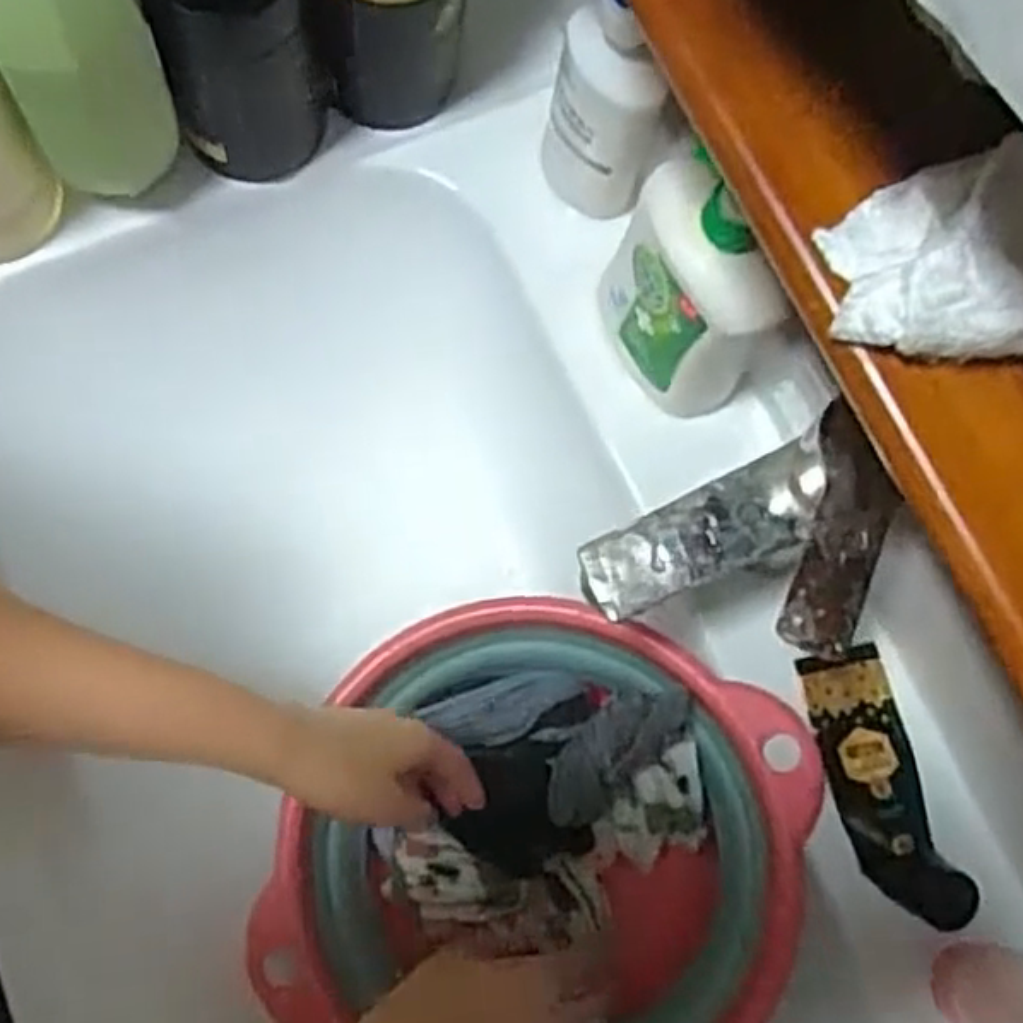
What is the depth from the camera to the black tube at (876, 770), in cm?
55.0
